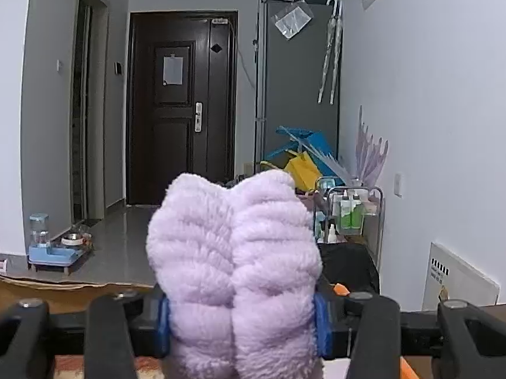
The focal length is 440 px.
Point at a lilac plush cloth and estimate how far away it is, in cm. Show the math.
Location: (234, 258)
Endpoints: (161, 286), (315, 280)
Apparent size = √((315 − 161)² + (286 − 280)²) = 154 px
Actual size ≈ 4.2 cm
Depth = focal length × actual size ÷ apparent size = 440 × 4.2 ÷ 154 = 12.0 cm
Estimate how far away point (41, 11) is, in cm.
252.5
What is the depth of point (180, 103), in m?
4.594
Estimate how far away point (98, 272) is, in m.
2.642
